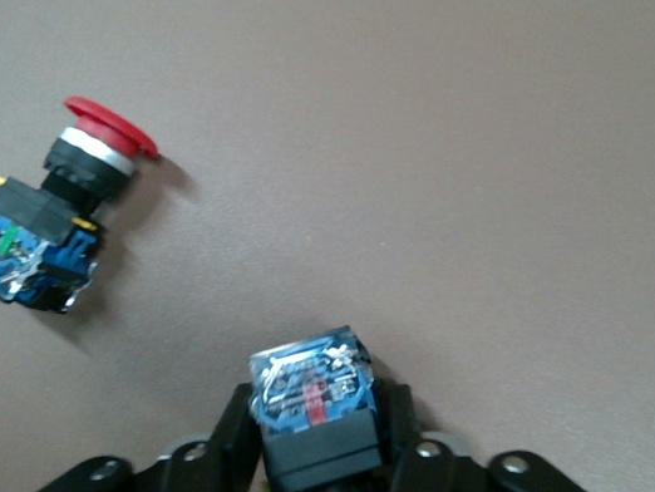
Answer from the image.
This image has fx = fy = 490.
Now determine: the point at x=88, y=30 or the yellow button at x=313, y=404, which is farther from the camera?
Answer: point at x=88, y=30
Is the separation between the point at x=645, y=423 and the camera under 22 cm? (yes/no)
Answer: Yes.
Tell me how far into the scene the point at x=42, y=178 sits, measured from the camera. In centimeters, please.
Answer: 22.0
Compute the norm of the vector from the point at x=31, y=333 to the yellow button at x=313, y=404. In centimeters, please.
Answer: 12.7
